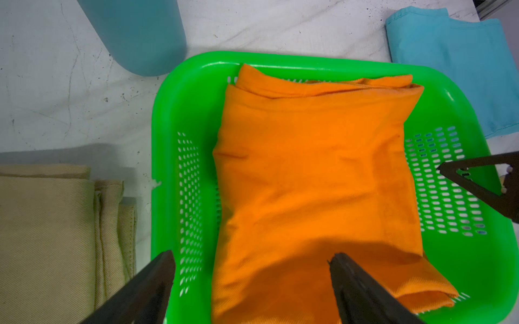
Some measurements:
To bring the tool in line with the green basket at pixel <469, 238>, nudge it right.
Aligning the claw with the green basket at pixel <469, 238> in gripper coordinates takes 259 millimetres to the right and 91 millimetres down.
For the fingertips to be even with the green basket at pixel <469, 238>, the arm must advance 94 millimetres.
